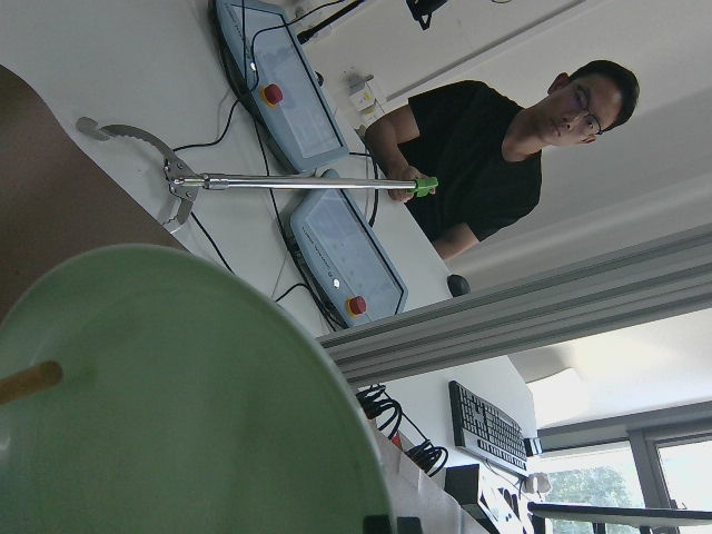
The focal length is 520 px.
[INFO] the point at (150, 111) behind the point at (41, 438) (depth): 0.400 metres.
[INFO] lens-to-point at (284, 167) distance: 0.818 metres.
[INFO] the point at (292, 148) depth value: 0.802 metres.
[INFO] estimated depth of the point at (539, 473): 1.448 metres.
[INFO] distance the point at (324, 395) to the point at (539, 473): 1.477 metres.
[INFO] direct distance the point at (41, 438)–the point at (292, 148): 0.648 metres.
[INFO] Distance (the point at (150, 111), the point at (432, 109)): 0.994 metres.
